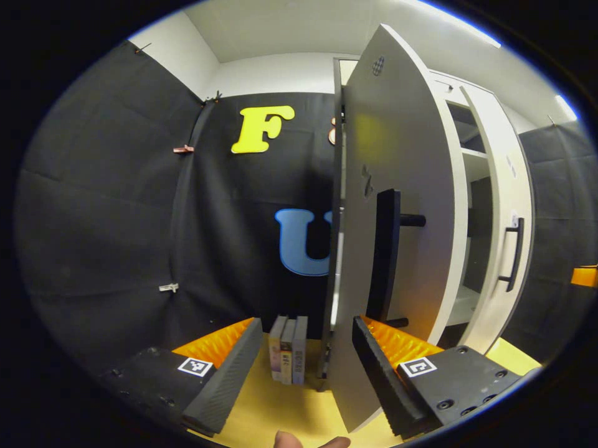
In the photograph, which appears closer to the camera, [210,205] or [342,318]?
[342,318]

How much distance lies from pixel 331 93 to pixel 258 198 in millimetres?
815

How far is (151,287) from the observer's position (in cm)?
65.1

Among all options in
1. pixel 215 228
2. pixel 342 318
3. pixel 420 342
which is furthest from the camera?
pixel 215 228

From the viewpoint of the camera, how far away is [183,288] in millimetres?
830

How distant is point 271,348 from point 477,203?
873mm

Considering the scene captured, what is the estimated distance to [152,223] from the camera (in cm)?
69.0

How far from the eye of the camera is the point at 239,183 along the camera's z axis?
889 millimetres

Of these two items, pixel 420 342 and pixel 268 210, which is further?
pixel 268 210

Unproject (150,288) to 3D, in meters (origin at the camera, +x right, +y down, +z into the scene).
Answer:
(-0.649, 0.309, 0.642)

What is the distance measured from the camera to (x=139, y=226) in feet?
2.01

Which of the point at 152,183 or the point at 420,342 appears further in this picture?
the point at 152,183

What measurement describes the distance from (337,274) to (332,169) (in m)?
0.66

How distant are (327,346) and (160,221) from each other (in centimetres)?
84.1

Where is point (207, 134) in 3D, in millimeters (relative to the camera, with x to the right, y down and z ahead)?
(-494, -539, 882)

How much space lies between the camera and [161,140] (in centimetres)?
66.2

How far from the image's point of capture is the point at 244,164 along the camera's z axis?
892mm

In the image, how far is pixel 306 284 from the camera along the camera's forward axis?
2.892 feet

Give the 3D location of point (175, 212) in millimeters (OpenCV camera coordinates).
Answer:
(-593, -65, 823)

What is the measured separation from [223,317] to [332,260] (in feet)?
2.69

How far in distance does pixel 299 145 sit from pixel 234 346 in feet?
3.14

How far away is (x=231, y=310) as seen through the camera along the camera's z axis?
874 millimetres

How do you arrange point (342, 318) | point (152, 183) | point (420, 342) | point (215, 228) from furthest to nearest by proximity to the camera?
point (215, 228), point (152, 183), point (342, 318), point (420, 342)
